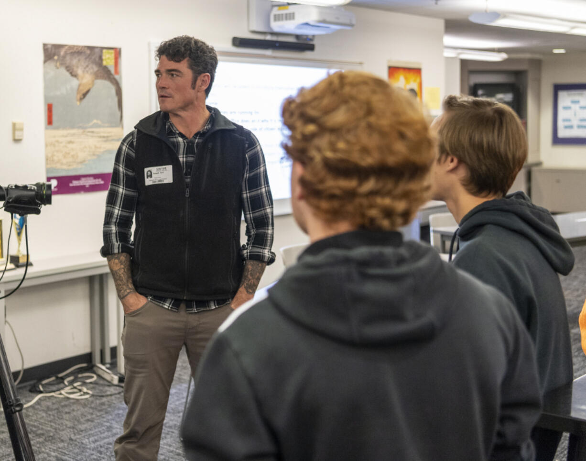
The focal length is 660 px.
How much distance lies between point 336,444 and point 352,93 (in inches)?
16.3

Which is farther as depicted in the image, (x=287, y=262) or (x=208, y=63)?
(x=287, y=262)

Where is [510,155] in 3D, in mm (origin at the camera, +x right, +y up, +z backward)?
(446, 154, -1350)

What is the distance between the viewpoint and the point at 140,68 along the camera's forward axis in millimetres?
4227

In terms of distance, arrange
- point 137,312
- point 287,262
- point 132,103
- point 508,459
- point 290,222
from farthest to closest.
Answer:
point 290,222 > point 132,103 > point 287,262 > point 137,312 > point 508,459

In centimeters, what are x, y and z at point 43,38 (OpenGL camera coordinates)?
(-142, 109, -375)

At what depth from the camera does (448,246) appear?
18.4 ft

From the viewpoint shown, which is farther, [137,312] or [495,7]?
[495,7]

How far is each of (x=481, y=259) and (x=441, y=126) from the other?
297 mm

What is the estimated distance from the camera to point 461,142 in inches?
53.4

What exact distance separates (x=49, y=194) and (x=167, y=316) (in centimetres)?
59

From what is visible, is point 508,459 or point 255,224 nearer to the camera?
point 508,459

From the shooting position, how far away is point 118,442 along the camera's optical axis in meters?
2.11

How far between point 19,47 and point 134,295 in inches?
87.0

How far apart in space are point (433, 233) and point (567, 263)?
3717 mm

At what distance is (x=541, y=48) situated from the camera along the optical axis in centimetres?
973

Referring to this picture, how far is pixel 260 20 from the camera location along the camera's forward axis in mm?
4895

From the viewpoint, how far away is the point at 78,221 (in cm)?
399

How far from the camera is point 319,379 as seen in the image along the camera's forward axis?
2.48 ft

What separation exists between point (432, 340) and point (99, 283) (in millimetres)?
3551

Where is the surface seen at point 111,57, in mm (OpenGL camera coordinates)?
(-1123, 1070, -4062)

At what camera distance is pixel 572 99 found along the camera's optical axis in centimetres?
1156

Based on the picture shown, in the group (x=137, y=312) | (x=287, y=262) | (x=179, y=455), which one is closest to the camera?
(x=137, y=312)
